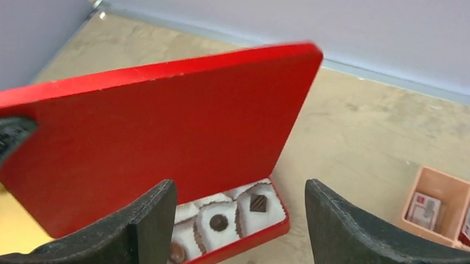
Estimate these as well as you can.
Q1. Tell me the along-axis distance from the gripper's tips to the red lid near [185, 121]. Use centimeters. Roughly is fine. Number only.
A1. 10

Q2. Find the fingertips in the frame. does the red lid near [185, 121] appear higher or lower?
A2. higher

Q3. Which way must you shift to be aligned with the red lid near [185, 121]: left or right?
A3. left

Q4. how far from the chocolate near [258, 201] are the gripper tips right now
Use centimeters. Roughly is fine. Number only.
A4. 38

